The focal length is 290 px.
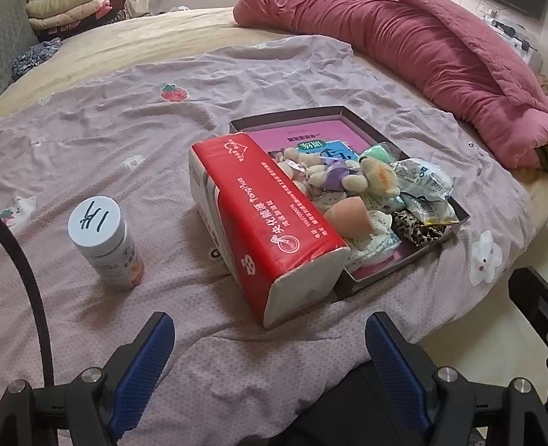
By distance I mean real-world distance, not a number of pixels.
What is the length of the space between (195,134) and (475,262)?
0.469 m

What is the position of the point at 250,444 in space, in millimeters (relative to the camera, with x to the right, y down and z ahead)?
(-23, 217, 224)

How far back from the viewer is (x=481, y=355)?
0.691m

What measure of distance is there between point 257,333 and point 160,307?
0.096m

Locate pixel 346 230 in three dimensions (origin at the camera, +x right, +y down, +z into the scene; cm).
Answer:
(6.8, 0.7, 26.5)

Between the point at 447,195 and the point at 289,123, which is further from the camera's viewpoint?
the point at 289,123

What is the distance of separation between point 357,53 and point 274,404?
106.3 cm

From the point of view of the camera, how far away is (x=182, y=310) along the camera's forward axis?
0.254 metres

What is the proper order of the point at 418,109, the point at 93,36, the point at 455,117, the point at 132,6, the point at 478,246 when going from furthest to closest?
1. the point at 132,6
2. the point at 93,36
3. the point at 455,117
4. the point at 418,109
5. the point at 478,246

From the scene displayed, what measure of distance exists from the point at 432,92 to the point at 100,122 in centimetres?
81.1

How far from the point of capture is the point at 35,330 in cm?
20.9

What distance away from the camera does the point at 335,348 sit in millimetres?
253

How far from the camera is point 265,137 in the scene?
1.442 feet

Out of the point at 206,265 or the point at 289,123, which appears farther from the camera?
the point at 289,123

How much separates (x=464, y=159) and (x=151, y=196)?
21.58 inches

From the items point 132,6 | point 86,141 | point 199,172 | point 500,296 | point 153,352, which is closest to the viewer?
point 153,352

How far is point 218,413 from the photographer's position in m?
0.210

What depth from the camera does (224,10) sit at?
4.496ft

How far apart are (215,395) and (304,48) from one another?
2.756 feet

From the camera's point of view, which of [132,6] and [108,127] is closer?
[108,127]

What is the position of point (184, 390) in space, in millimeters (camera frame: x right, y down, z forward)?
(-77, 143, 211)

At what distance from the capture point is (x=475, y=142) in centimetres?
55.5

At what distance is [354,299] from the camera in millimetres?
265
